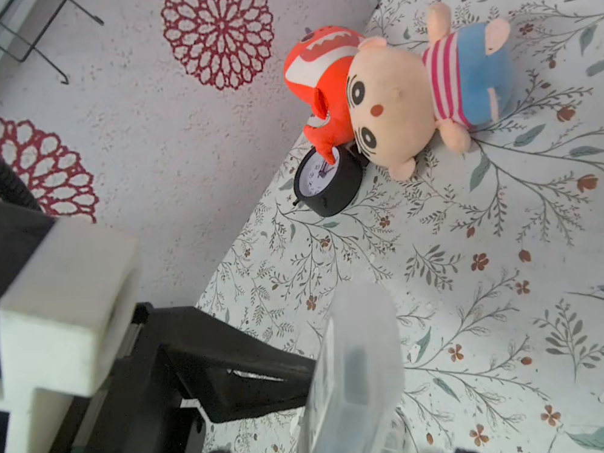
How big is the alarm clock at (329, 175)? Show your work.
Physical size ≈ 8.5 cm
Opposite edges: (308, 206), (349, 148)
Size in pixels = √((349 − 308)² + (206 − 148)²) = 71 px
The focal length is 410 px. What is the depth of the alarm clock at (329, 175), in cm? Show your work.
Depth = focal length × physical size / size in pixels = 410 × 8.5 / 71 = 49.1 cm
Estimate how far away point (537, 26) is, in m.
0.437
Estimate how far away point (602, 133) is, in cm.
34.6
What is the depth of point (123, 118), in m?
0.590
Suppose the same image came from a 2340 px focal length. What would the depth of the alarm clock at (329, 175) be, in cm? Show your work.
Depth = focal length × physical size / size in pixels = 2340 × 8.5 / 71 = 280.1 cm
